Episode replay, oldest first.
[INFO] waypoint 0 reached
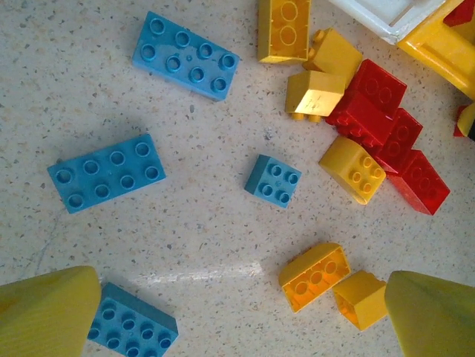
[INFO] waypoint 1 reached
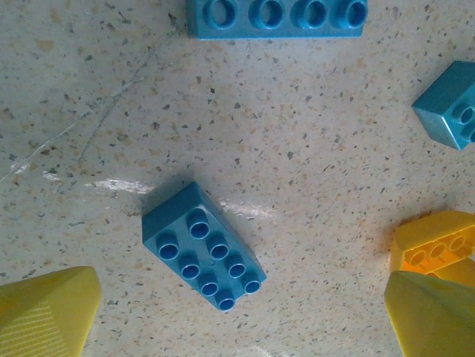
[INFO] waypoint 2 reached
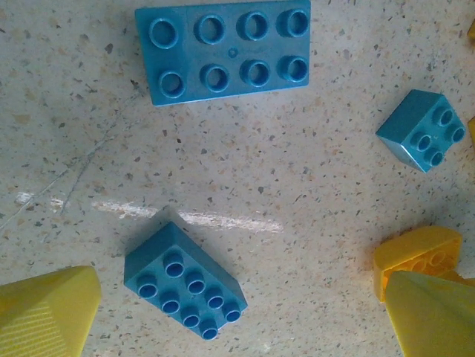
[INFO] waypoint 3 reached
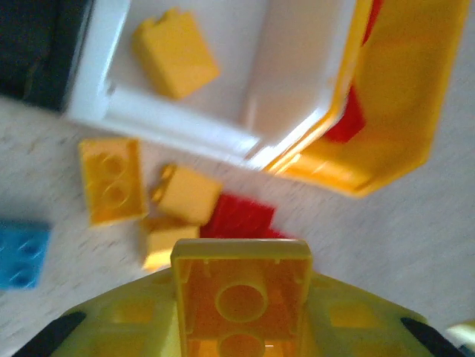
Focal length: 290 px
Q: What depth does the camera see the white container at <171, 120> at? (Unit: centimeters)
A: 15.5 cm.
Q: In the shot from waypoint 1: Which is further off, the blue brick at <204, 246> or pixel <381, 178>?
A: Pixel <381, 178>.
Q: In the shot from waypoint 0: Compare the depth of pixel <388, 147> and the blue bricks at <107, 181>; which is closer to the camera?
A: The blue bricks at <107, 181>.
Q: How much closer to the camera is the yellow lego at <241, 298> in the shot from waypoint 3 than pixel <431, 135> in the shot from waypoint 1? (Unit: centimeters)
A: 9.2 cm.
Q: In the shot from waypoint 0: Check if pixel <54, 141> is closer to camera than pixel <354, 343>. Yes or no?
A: Yes.
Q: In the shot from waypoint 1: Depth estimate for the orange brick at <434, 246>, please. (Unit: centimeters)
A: 18.5 cm.
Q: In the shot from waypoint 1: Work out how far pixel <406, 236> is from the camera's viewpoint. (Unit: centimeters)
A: 18.3 cm.
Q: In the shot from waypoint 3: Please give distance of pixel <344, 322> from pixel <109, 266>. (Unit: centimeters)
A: 16.6 cm.
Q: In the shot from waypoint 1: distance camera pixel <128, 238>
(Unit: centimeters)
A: 14.0 cm.
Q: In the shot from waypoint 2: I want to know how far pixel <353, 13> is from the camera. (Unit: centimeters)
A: 13.2 cm.
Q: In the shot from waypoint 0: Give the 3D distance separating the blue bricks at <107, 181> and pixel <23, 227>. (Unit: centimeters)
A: 6.7 cm.
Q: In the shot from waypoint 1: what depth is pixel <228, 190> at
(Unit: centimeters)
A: 14.5 cm.
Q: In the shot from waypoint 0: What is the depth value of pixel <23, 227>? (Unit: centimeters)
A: 18.7 cm.
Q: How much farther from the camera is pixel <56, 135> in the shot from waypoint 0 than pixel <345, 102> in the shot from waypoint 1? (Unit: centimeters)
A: 4.3 cm.
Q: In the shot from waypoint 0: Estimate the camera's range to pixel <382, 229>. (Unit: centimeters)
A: 29.3 cm.
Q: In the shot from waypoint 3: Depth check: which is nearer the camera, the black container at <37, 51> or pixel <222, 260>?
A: Pixel <222, 260>.
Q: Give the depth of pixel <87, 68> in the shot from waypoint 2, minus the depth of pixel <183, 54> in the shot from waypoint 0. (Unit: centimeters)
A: -7.4 cm.
